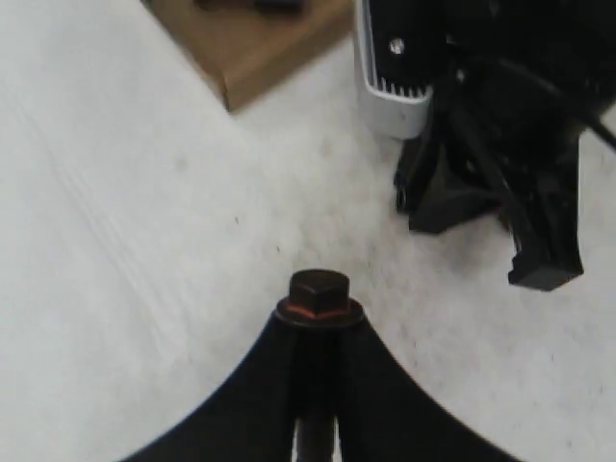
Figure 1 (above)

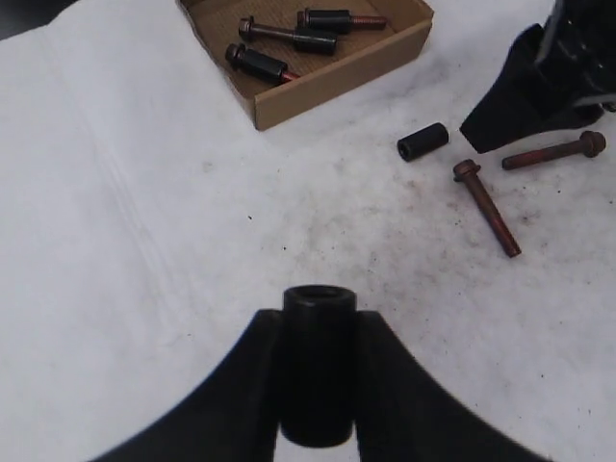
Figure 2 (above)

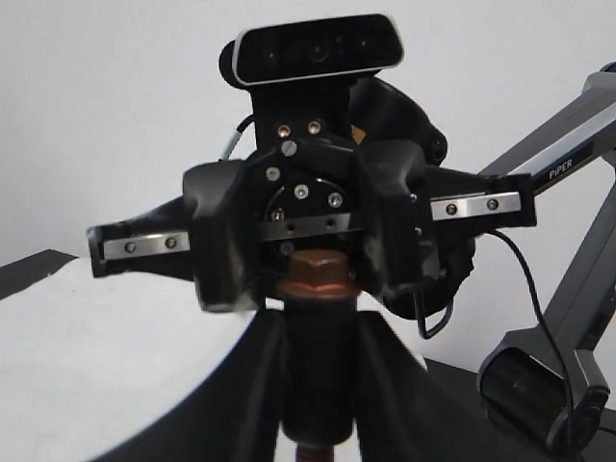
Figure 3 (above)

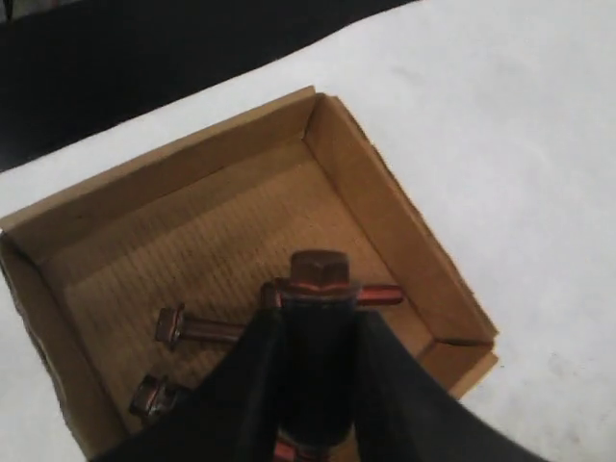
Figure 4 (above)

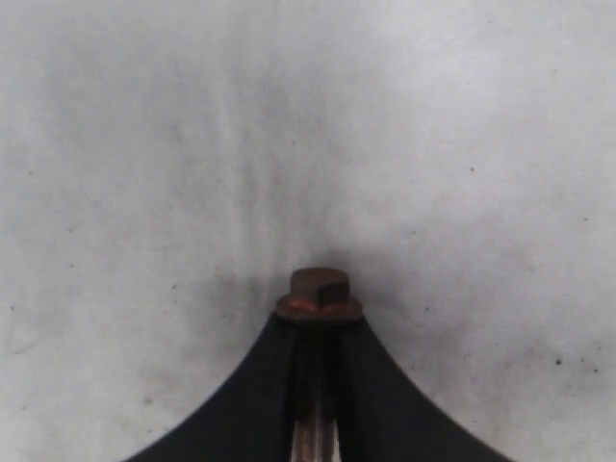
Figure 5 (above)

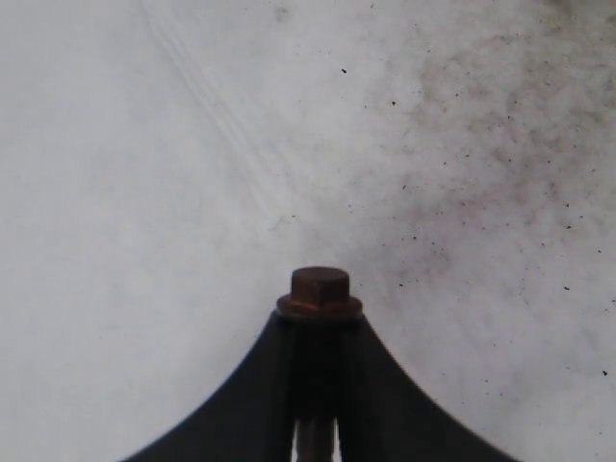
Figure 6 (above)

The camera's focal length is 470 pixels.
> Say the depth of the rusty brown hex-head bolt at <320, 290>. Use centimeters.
10.5
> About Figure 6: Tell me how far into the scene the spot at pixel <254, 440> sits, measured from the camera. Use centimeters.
6.5
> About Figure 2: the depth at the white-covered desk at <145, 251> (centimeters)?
32.1
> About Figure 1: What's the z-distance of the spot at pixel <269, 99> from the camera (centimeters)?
43.1
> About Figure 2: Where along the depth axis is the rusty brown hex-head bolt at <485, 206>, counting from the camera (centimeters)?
32.9
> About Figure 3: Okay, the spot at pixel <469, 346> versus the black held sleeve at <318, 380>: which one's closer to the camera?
black held sleeve at <318, 380>
